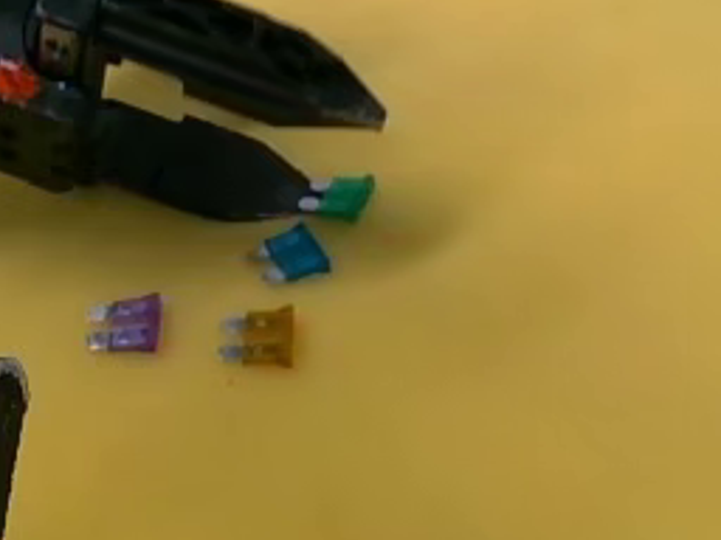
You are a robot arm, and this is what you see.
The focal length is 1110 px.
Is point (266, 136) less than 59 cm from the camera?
Yes.
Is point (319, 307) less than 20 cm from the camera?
No.
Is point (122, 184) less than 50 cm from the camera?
Yes.
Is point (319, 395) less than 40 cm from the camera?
Yes.
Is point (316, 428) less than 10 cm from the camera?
No.
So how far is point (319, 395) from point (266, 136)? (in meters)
Straight line: 0.105 m.
